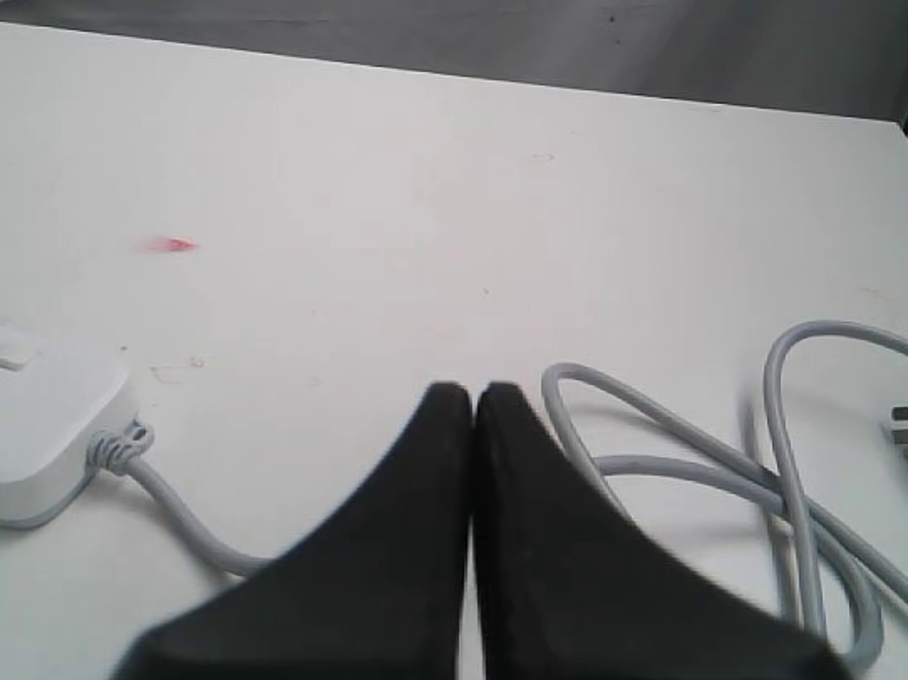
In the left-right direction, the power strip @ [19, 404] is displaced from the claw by 0.165 m to the left.
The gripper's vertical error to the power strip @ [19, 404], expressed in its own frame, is 0.088 m down.
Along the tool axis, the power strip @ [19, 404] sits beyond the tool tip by 0.173 m.
